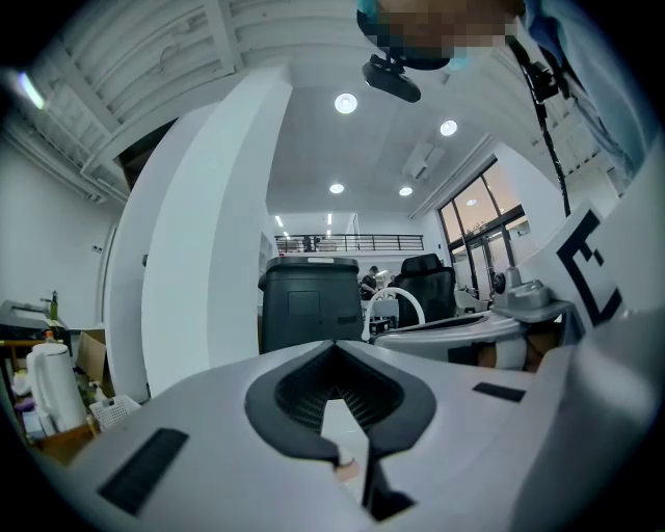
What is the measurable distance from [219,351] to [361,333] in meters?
0.67

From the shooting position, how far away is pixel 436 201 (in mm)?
5338

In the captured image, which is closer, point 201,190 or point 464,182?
point 201,190

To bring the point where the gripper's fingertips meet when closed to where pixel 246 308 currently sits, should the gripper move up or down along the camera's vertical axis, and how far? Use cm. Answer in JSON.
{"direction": "down", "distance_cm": 6.0}

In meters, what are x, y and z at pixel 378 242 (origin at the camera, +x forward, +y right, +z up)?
(6.277, 1.866, 0.937)

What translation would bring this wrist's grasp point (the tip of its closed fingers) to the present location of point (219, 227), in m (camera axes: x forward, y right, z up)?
(0.159, -0.236, 0.130)

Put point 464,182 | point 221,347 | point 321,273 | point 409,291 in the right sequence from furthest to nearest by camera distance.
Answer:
1. point 464,182
2. point 409,291
3. point 321,273
4. point 221,347

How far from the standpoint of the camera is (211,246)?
0.809 feet

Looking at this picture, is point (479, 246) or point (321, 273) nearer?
point (321, 273)

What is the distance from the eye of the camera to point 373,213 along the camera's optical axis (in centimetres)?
654.9

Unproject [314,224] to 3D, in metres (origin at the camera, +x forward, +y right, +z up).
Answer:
(6.307, -0.792, 1.667)

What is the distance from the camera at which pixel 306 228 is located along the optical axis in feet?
20.66

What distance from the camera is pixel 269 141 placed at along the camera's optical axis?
514 millimetres

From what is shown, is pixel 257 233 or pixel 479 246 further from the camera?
pixel 479 246

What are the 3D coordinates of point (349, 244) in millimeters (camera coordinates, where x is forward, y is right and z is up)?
(6161, 642, 821)

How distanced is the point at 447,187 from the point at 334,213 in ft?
14.89

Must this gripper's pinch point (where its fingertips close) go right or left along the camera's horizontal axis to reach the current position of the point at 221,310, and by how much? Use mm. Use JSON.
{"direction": "left", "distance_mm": 230}

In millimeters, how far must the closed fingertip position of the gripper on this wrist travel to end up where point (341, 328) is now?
683

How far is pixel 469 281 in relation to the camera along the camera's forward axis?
4.47m

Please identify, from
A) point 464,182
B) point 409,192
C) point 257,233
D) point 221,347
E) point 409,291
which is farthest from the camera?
point 409,192

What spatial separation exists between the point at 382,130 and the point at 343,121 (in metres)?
1.16

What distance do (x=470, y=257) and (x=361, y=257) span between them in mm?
3992

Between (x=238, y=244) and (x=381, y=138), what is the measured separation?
536.3 cm

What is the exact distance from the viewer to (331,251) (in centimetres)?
592.9

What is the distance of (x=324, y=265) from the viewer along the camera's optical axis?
759mm

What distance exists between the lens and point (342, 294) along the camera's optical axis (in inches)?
30.99

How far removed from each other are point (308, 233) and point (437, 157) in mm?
5482
